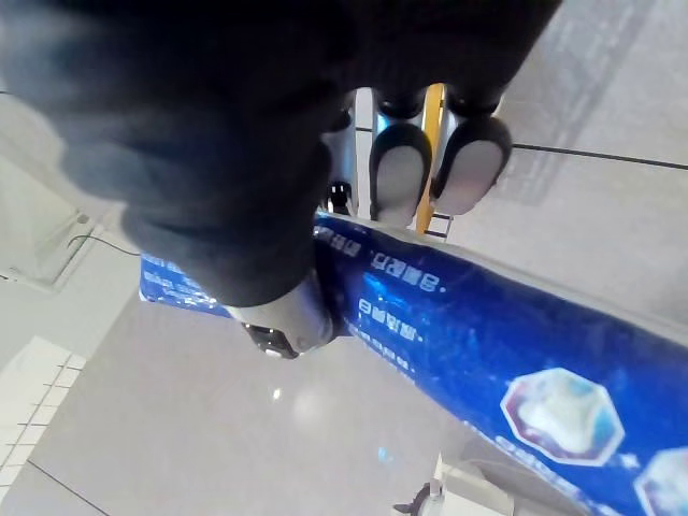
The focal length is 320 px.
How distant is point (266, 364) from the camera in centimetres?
80.2

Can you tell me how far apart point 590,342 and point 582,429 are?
0.056ft

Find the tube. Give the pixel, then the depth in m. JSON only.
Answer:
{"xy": [463, 321], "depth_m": 0.077}

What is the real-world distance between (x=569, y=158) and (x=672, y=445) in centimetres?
40.6

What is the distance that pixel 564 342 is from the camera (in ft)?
0.213

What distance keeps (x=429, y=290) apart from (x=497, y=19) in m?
0.059

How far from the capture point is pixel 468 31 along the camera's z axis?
0.061 m

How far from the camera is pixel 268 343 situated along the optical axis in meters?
0.095

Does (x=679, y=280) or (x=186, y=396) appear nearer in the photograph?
(x=679, y=280)

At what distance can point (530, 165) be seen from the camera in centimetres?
39.2

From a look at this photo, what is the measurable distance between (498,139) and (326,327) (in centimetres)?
8.6

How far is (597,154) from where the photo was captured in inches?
13.90

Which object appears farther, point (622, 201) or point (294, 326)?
point (622, 201)

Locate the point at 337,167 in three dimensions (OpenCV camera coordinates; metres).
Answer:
(0.001, -0.042, 0.133)

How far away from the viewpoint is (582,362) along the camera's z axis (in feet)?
0.204

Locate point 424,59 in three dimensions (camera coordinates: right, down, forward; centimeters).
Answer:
(1.7, -4.0, 6.2)

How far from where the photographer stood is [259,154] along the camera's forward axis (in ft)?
0.165

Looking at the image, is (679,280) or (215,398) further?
(215,398)
